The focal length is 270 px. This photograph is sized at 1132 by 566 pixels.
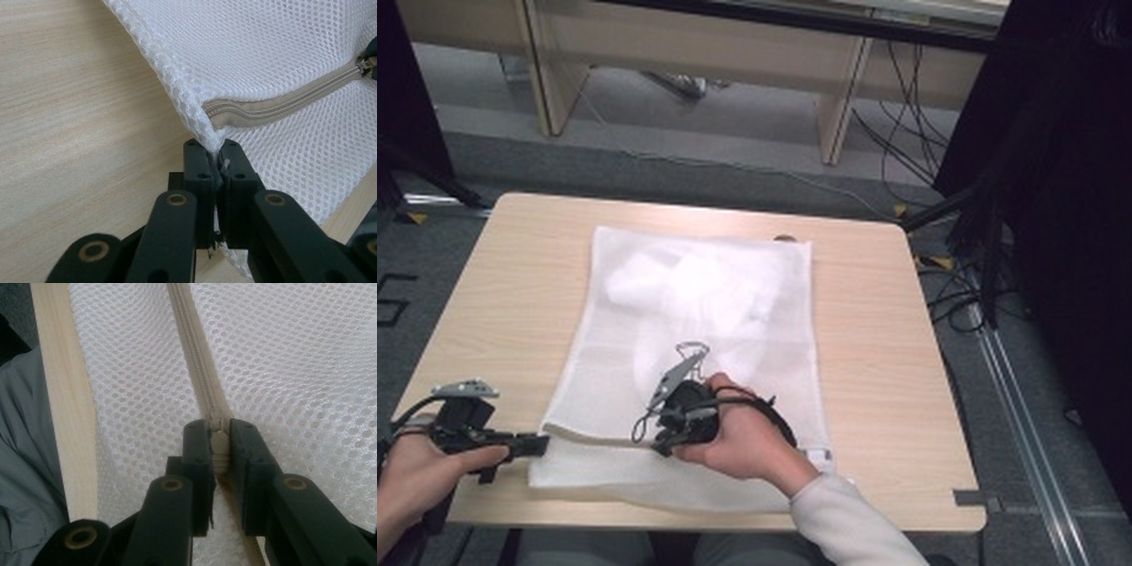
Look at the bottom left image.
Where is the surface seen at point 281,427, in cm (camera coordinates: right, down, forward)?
(3.7, 0.1, 10.6)

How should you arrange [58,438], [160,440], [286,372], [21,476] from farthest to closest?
[21,476] > [58,438] > [286,372] > [160,440]

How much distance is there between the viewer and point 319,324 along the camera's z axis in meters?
0.143

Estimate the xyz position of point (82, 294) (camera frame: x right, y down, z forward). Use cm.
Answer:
(-6.5, -8.0, 16.5)

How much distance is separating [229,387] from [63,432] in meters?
0.102

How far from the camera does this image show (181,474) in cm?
7.4

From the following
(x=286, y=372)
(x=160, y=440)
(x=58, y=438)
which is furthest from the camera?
(x=58, y=438)

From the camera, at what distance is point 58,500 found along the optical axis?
0.212 meters

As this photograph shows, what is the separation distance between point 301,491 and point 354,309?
0.129 m

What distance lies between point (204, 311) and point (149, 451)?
0.086m

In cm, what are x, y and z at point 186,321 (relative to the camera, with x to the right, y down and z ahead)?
(-0.1, -5.6, 14.4)

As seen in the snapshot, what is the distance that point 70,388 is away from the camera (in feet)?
0.538

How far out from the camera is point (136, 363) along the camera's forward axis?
0.146 metres

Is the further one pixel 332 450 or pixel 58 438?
pixel 58 438

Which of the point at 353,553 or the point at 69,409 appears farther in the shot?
the point at 69,409

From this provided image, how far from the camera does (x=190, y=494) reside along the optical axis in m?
0.064

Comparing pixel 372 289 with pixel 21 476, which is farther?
pixel 21 476

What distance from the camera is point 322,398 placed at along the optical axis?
0.122m

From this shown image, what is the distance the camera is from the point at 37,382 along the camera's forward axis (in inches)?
9.02

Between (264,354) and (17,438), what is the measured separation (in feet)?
0.673

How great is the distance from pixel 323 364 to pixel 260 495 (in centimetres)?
9.1

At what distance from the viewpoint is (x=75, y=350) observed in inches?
6.67
